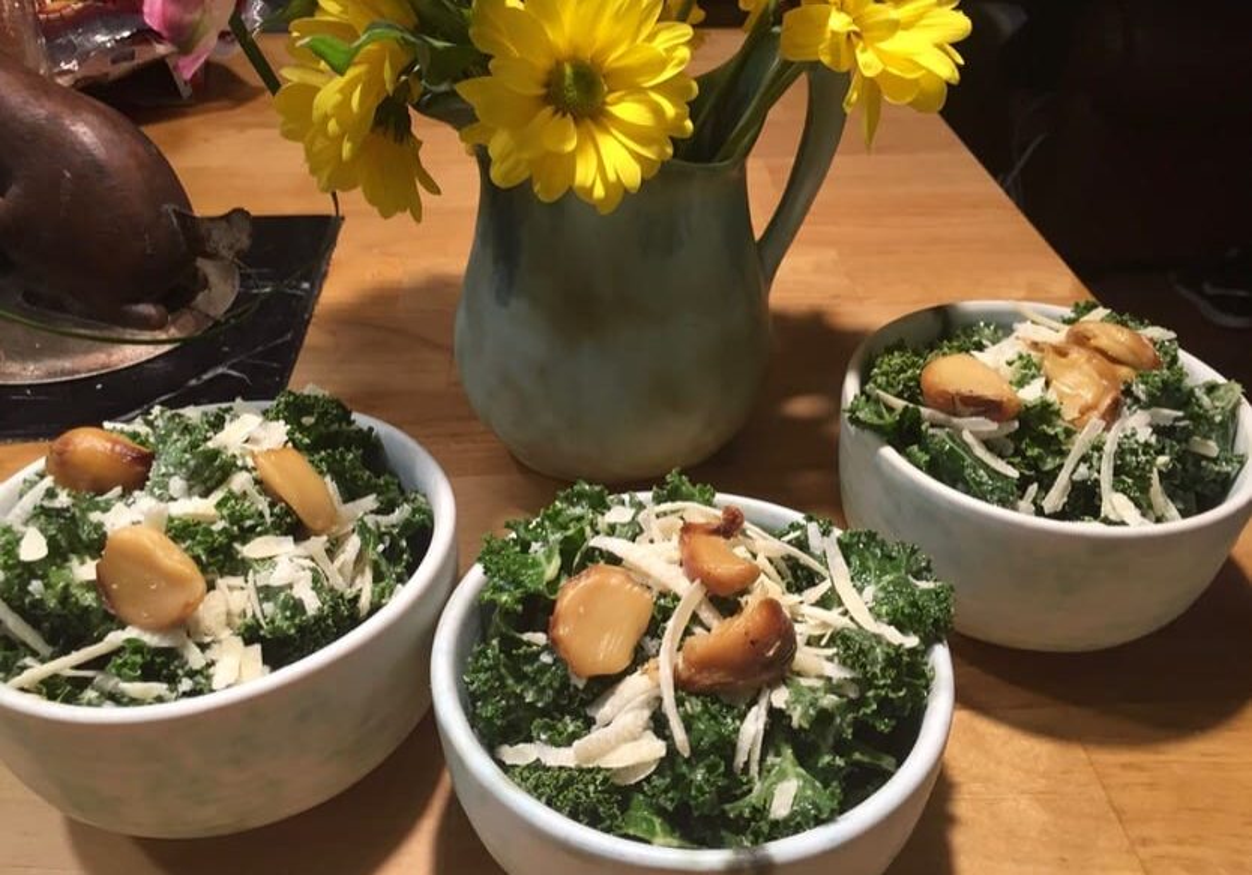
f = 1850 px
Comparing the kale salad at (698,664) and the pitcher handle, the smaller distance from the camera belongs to the kale salad.
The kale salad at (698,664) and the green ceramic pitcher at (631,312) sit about 5.5 inches from each other.
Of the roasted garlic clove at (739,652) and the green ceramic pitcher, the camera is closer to the roasted garlic clove.
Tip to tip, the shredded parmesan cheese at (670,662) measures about 1.7 inches.
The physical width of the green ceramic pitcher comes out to 5.5 inches.
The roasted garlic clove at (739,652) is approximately 0.7 inches in width.
